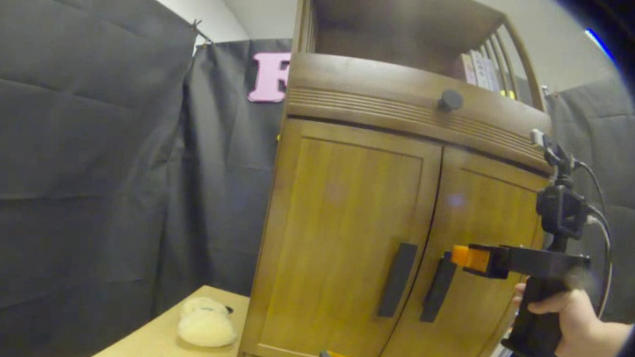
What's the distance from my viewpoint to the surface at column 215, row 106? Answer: 128.8 cm.
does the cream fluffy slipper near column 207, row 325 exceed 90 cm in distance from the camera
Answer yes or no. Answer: No.
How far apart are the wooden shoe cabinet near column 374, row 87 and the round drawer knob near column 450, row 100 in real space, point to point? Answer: 13.1 cm.
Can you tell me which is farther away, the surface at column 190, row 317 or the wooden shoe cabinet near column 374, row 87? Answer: The surface at column 190, row 317.
